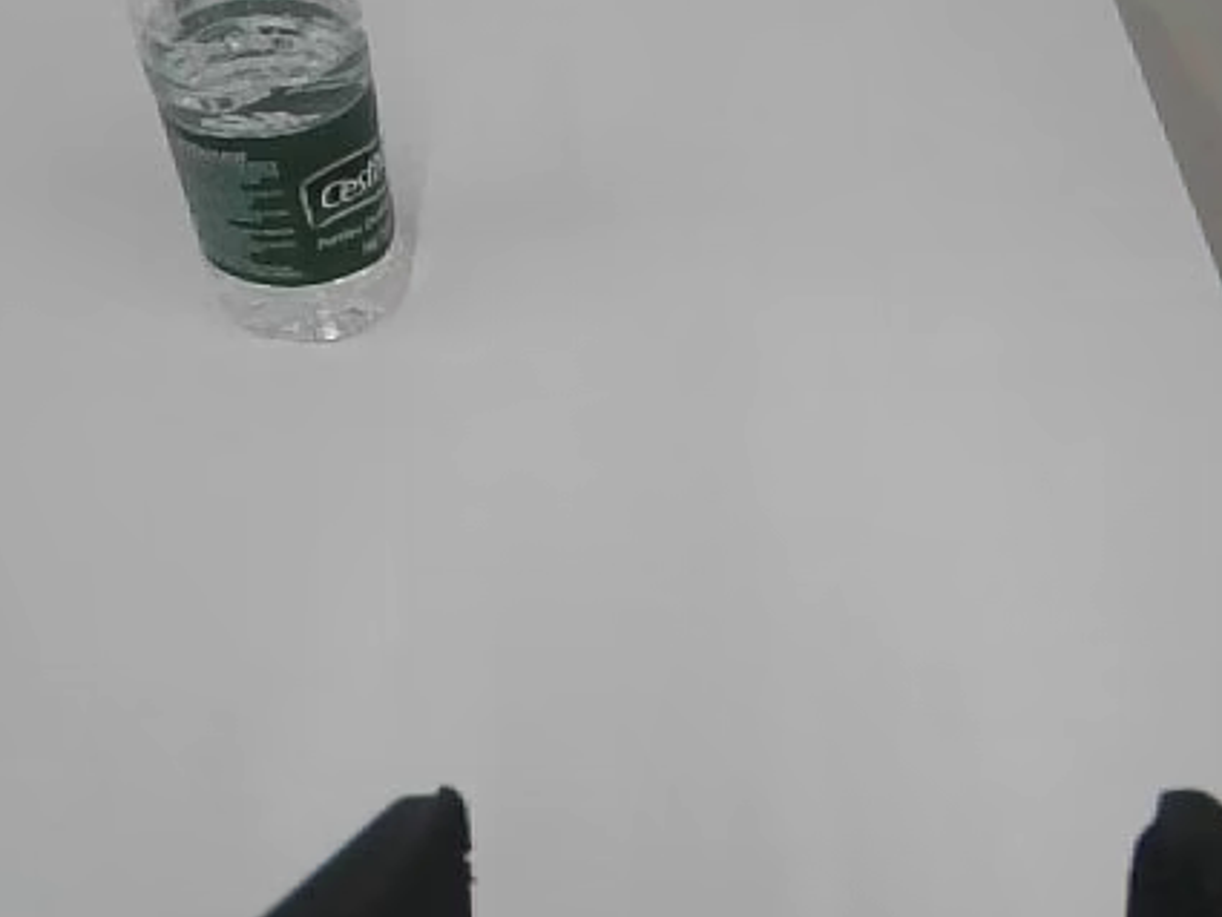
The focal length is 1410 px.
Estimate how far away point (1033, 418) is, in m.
0.46
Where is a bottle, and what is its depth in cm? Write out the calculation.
Position in the image: (268, 136)
Edge pixels: (167, 143), (378, 87)
Size in pixels = sqrt((378 - 167)^2 + (143 - 87)^2) = 218 px
Real size ≈ 6.0 cm
Distance = focal length * real size / size in pixels = 1410 * 6.0 / 218 = 38.8 cm
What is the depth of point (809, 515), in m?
0.43
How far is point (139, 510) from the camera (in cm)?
41.0
